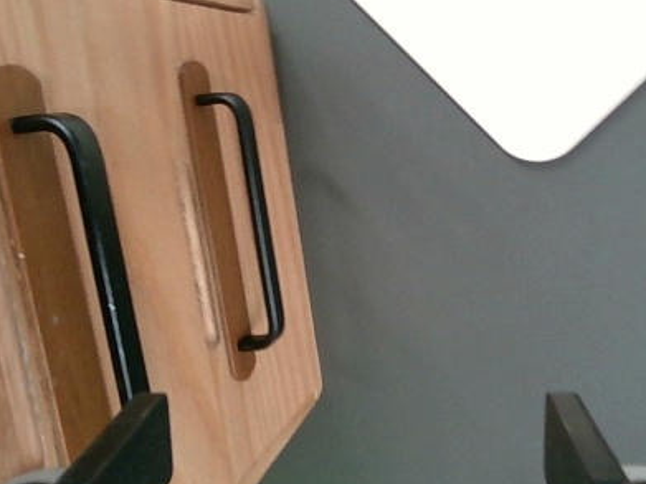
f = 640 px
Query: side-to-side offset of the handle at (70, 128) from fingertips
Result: Left by 12 centimeters
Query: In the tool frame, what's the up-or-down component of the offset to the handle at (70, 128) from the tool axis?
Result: Up by 6 centimeters
